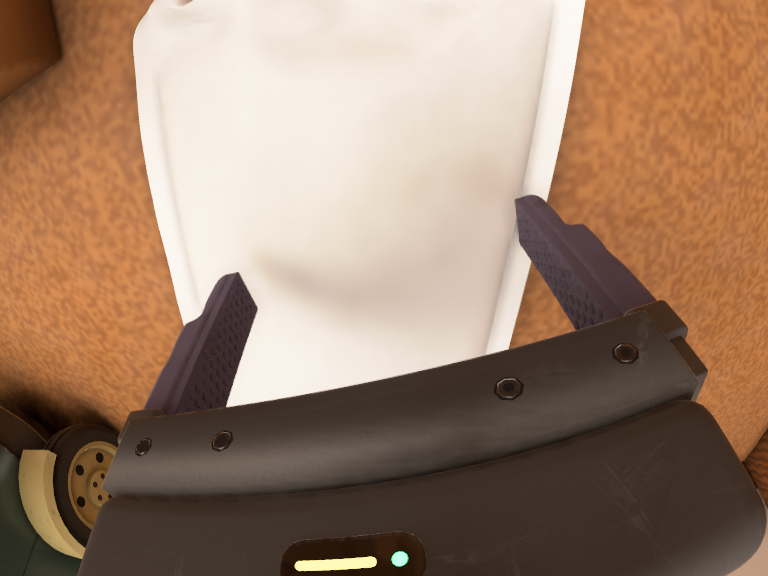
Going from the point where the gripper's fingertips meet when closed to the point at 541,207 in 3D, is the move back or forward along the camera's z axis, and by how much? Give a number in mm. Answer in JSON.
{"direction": "back", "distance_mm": 24}

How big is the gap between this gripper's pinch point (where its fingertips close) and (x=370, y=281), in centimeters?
3.1

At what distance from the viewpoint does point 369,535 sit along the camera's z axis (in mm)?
43

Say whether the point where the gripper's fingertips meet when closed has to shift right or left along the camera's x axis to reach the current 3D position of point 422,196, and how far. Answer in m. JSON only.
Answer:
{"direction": "right", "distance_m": 0.019}

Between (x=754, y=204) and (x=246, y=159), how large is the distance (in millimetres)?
354

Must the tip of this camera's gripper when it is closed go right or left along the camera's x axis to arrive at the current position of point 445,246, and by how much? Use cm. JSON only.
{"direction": "right", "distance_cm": 3.1}

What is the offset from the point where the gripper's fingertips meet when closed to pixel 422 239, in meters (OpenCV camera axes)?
(0.020, -0.009, 0.022)

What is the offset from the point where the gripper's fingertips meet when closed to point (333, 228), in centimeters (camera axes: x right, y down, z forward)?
(-1.9, -1.3, 1.2)

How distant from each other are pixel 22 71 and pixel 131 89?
6.8 cm

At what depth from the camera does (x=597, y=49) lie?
0.534 feet

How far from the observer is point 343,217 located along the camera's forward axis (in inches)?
6.37

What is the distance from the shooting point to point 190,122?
0.147 m

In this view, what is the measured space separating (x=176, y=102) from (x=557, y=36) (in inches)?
6.77

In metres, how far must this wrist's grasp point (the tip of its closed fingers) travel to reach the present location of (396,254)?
0.024

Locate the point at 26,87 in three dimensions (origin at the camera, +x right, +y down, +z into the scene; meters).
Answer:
(-0.221, -0.124, 0.151)

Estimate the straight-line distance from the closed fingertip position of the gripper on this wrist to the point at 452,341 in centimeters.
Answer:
8.8

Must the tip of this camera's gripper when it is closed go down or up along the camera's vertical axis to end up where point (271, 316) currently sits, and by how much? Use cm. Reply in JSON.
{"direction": "down", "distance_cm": 2.7}

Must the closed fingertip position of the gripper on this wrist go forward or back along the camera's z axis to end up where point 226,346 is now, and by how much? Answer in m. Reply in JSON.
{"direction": "back", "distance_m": 0.023}

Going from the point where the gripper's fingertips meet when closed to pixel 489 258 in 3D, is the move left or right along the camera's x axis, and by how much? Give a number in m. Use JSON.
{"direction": "right", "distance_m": 0.055}

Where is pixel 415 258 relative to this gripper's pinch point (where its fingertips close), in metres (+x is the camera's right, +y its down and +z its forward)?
(0.017, -0.001, 0.026)
